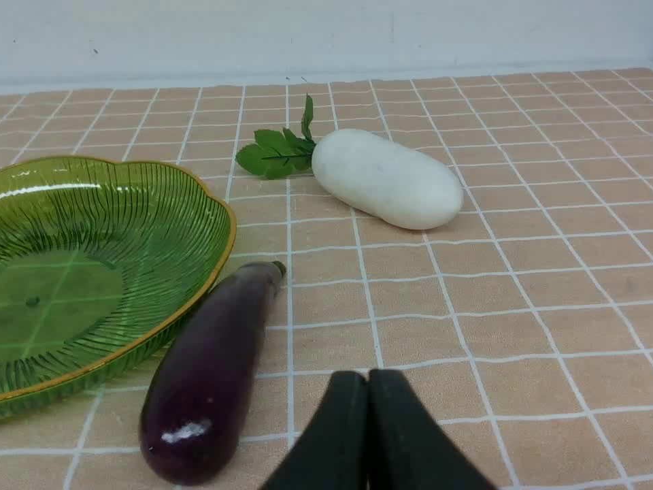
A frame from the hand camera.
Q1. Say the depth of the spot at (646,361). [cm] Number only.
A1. 32.5

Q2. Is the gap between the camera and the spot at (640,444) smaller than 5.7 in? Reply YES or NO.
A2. NO

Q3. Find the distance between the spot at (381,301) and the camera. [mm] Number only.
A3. 375

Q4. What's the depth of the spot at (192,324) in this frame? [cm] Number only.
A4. 30.0

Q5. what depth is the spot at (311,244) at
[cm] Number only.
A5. 43.2

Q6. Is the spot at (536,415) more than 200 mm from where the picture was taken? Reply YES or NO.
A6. YES

